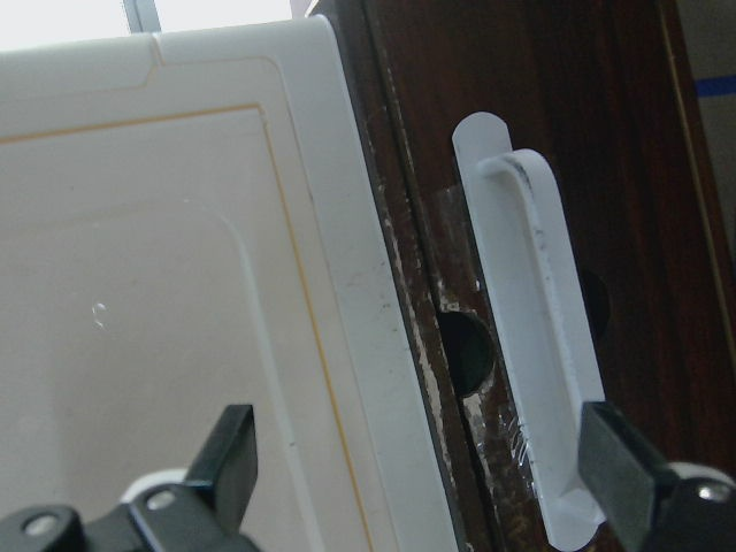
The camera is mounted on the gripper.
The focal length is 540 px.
distance the spot at column 630, row 196 and the spot at column 137, row 330
I need it in centimetres. Reply in plain English. -> Around 25 centimeters, point to point.
distance the spot at column 583, row 478 and the spot at column 350, row 431
I need it in centimetres. Reply in plain English. -> Around 11 centimeters, point to point.
distance the spot at column 33, row 89 and the spot at column 595, row 147
I need it in centimetres. Reply in plain English. -> Around 25 centimeters, point to point.
How far does the spot at column 595, row 147 lie from the point of view of this shot? I need it in centimetres. Reply in plain English. -> Its depth is about 28 centimeters.
Looking at this photo, is the spot at column 33, row 89 or the spot at column 583, row 478 farther from where the picture was taken? Reply in plain English. -> The spot at column 33, row 89, I'd say.
Camera-to-spot at column 350, row 431 range? I need it in centimetres. Reply in plain English. -> The camera is 23 centimeters from the spot at column 350, row 431.
How far does the camera sit from the spot at column 137, row 330? I need it in centimetres. Reply in plain English. -> Roughly 20 centimeters from the viewpoint.
